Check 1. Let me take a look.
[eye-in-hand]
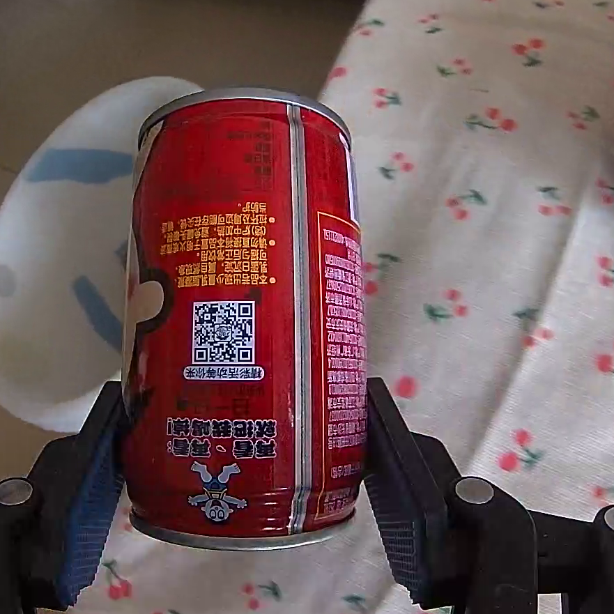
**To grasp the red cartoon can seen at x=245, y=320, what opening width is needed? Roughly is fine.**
2 inches

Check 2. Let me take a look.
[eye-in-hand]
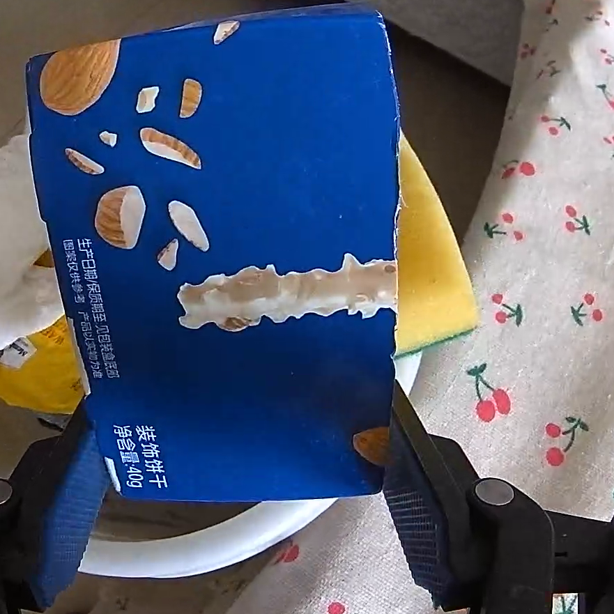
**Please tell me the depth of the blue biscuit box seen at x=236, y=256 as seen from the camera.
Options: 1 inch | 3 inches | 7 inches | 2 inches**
3 inches

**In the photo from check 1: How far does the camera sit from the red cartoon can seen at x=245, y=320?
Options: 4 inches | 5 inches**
4 inches

